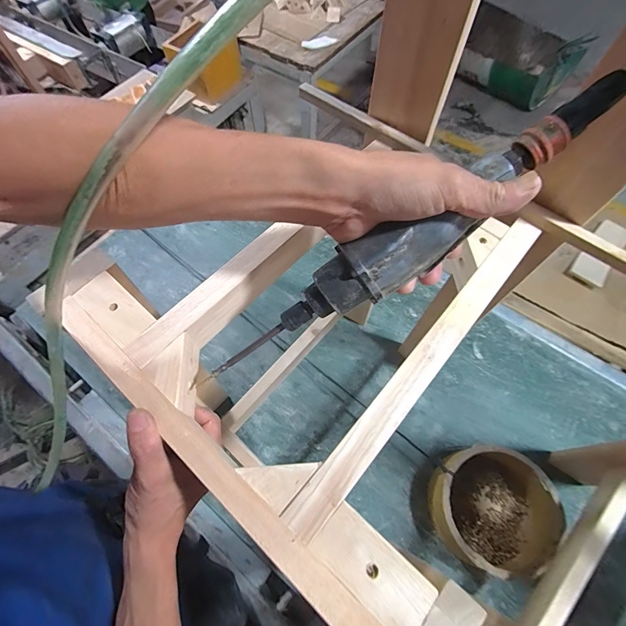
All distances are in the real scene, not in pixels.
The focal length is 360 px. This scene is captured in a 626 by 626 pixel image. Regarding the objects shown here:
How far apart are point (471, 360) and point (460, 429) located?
6.87 inches

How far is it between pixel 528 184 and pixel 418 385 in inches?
6.65

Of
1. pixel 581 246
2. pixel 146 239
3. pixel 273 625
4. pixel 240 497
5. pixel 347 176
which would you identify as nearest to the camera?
pixel 347 176

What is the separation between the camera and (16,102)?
7.95 inches

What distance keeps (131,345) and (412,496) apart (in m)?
0.691

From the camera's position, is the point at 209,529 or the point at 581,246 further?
the point at 209,529

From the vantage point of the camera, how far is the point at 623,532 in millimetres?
745

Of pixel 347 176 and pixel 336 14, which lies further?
pixel 336 14

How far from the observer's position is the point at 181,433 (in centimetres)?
28.3

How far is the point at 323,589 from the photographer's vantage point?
23.9cm

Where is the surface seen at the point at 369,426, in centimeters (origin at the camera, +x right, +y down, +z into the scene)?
(4.5, 9.1, 29.0)

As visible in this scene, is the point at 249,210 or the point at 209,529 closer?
the point at 249,210

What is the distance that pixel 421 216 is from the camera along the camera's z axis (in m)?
0.245

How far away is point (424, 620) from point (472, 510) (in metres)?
0.608

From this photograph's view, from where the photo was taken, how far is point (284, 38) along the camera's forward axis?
4.459 ft

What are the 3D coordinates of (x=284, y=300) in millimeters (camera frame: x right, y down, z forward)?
(-78, -34, 981)

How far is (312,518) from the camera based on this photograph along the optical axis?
26.0 centimetres

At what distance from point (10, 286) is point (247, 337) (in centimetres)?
70.9

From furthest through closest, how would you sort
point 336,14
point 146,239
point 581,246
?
point 336,14, point 146,239, point 581,246

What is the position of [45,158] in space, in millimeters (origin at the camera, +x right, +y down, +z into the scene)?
(-156, -90, 203)

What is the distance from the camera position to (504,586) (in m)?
0.690

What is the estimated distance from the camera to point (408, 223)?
0.261 metres

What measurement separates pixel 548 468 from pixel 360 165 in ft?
2.799
